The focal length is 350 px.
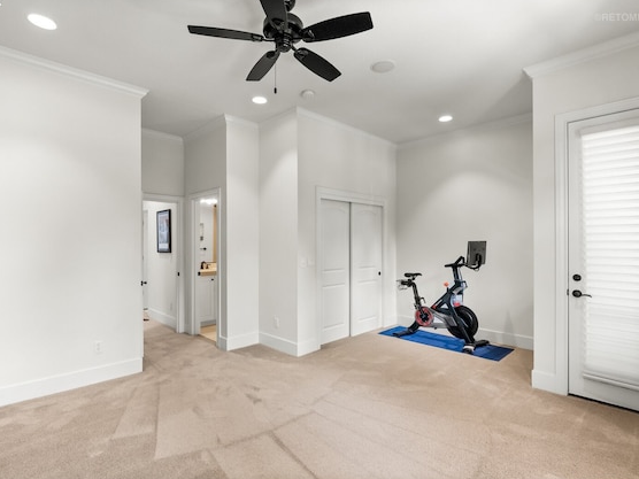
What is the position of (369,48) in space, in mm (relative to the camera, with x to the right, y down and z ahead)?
(418, -1597, 2915)

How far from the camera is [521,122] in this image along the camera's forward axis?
178 inches

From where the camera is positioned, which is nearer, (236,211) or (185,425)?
(185,425)

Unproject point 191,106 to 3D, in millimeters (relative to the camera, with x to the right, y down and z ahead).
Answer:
(-1513, -1575, 4101)

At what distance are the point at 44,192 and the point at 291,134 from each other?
2568 mm

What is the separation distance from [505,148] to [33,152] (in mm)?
5289

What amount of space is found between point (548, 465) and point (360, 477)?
3.81 ft

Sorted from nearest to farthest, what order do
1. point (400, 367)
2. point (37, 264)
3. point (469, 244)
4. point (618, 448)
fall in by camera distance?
point (618, 448), point (37, 264), point (400, 367), point (469, 244)

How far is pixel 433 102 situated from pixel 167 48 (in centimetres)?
288

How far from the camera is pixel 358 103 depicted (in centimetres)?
411

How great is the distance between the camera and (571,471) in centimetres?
208

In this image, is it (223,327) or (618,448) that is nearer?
(618,448)

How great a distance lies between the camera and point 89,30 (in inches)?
105

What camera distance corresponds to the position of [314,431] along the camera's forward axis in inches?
98.5

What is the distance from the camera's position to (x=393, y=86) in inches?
144

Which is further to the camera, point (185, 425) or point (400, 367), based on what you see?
point (400, 367)

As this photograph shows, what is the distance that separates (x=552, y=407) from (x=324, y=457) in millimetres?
1979

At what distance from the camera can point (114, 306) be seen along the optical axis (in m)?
3.50

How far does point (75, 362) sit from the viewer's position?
324 cm

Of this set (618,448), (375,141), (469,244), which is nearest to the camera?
(618,448)

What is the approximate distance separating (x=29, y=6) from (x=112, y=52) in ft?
2.04

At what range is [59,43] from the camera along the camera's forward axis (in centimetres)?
282

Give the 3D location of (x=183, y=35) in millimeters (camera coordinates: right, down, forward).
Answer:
(-1067, -1603, 2718)
